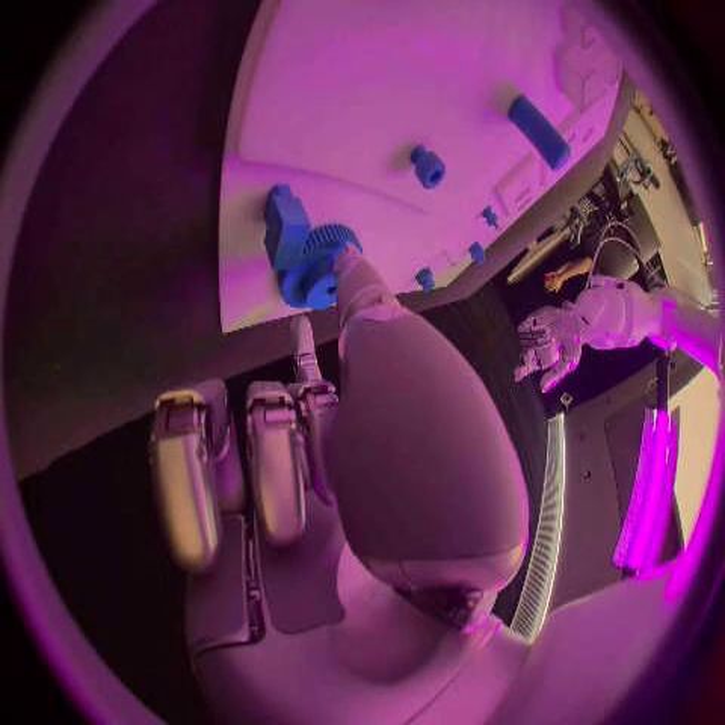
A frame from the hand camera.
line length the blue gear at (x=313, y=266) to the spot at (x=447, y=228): 15.4 cm
